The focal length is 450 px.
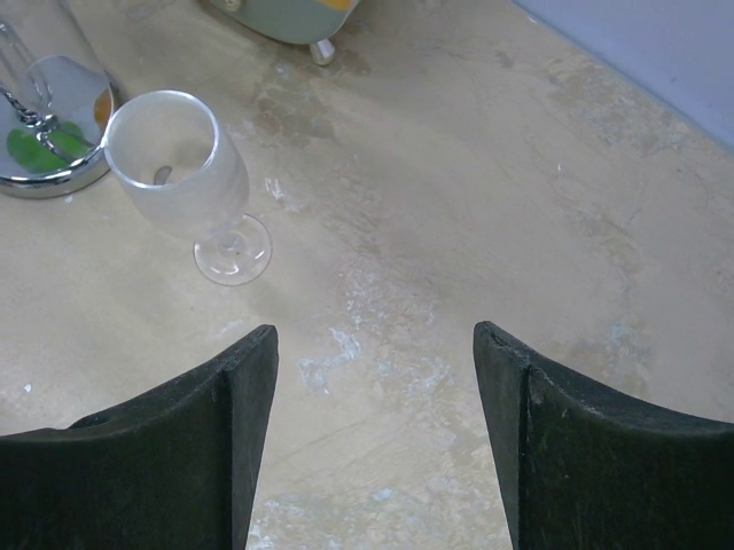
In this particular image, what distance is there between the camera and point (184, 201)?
0.777 ft

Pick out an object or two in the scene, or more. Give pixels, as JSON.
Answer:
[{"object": "frosted glass", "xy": [173, 160]}]

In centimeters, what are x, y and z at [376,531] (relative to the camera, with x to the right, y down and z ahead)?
(0.2, 19.9, 35.6)

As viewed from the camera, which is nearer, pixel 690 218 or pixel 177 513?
pixel 177 513

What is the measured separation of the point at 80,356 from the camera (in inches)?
14.48

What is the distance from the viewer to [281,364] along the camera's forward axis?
382 millimetres

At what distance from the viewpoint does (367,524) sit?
1.169 feet

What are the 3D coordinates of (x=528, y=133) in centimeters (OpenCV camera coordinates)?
(15.9, -15.3, 46.5)

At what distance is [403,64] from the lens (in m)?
0.47

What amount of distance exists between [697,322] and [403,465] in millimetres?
314

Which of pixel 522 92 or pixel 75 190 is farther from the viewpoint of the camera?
pixel 522 92

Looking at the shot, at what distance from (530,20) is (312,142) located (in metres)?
0.29

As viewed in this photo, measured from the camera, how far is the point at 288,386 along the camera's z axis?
0.38 meters

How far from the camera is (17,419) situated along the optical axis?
351 millimetres

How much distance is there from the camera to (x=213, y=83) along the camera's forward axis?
1.460 ft

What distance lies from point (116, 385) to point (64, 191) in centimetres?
18.1

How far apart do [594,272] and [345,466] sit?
0.29 m

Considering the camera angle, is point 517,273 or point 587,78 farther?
point 587,78
